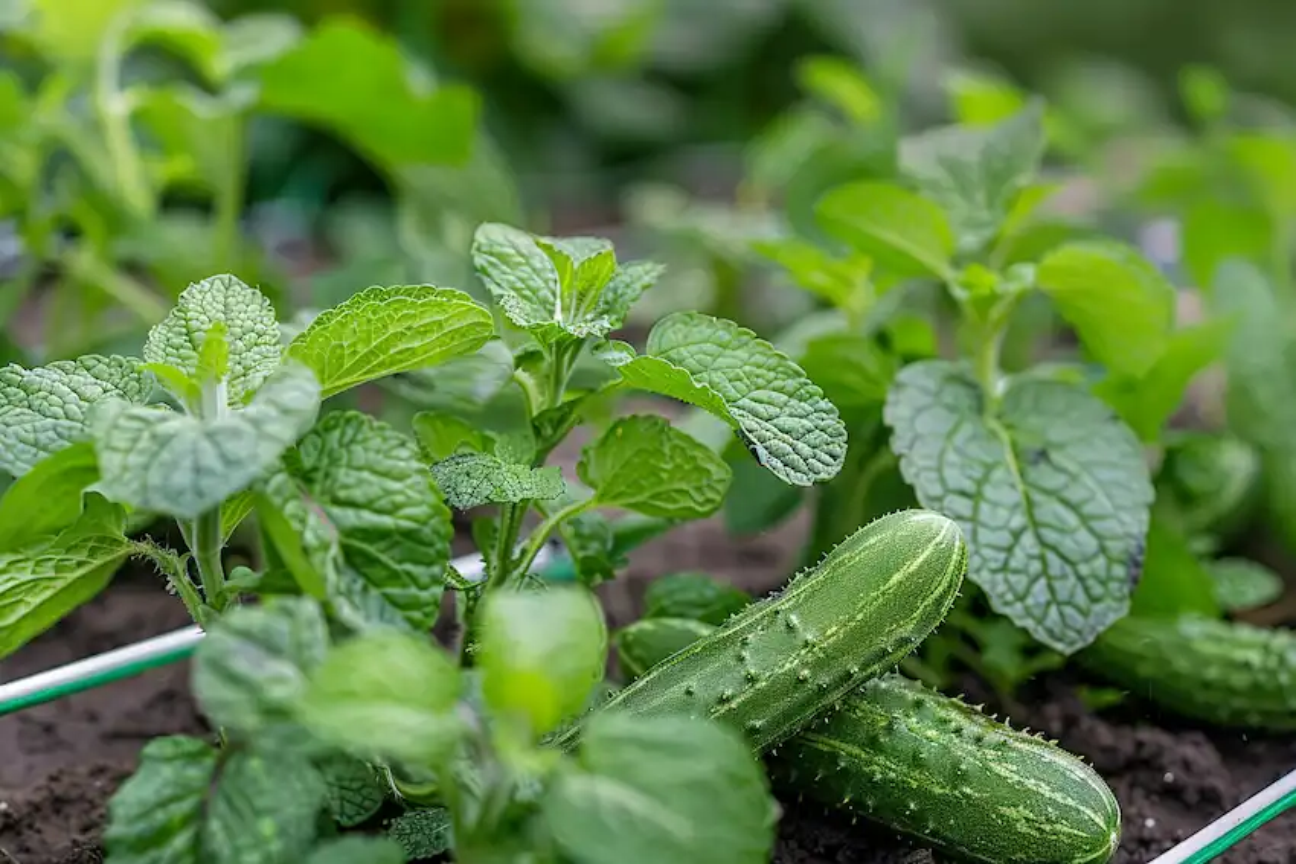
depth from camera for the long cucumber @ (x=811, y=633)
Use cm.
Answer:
Depth: 51.2 centimeters.
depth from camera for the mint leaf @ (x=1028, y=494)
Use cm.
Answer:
Depth: 56.8 centimeters.
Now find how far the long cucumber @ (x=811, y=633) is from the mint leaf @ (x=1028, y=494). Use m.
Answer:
Estimated: 0.088 meters.
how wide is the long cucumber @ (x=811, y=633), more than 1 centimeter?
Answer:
Yes
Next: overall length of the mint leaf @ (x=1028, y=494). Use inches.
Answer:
About 3.3 inches.
